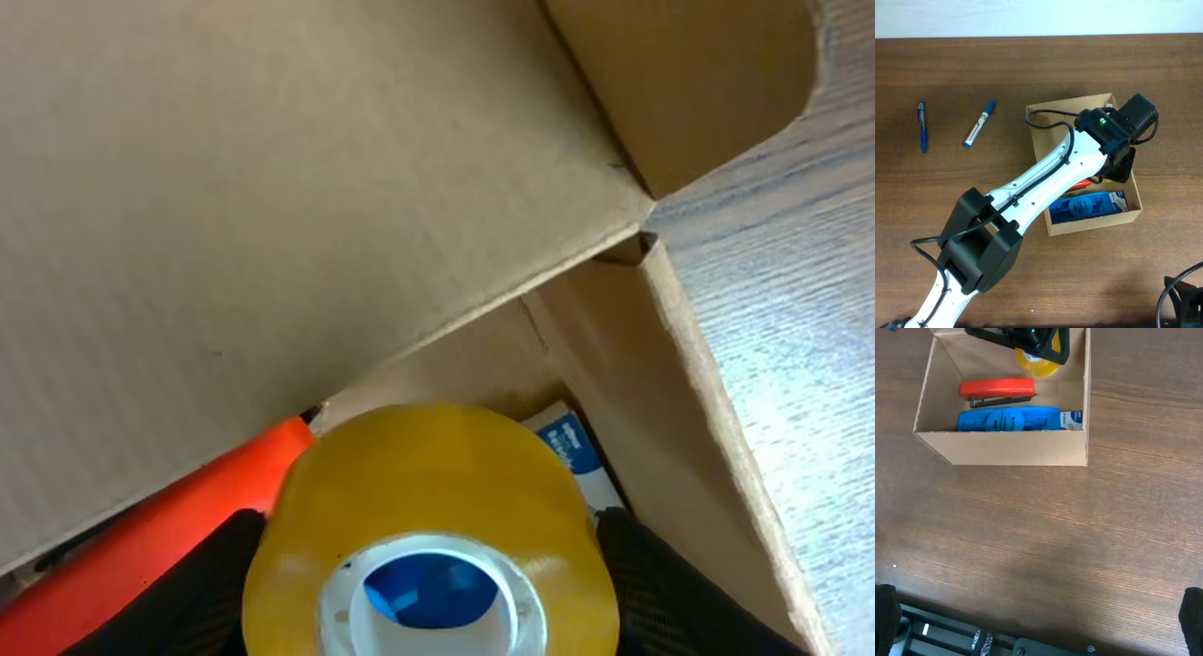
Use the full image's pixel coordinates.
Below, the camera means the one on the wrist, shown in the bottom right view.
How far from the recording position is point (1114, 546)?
0.358 meters

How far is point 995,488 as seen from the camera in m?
0.404

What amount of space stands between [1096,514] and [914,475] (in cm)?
26.6

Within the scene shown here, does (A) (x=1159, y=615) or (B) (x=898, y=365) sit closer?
(A) (x=1159, y=615)

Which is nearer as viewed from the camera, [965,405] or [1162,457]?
[1162,457]

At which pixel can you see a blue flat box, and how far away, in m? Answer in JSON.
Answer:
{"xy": [1012, 419], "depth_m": 0.395}

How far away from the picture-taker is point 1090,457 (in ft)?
1.292

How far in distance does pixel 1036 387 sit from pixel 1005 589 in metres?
0.286

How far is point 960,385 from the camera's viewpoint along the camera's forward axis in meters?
0.420

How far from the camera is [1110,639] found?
0.332 metres

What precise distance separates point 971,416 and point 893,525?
19.0 cm

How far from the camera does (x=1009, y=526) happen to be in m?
0.387

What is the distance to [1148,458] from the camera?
0.379m

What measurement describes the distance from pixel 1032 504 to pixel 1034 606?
0.126 meters

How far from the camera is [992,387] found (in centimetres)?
40.3

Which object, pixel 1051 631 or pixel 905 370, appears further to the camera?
pixel 905 370

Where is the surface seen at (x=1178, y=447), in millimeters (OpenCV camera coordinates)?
(179, -57, 376)

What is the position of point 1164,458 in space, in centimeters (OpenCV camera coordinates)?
(16.0, -4.4, 37.6)
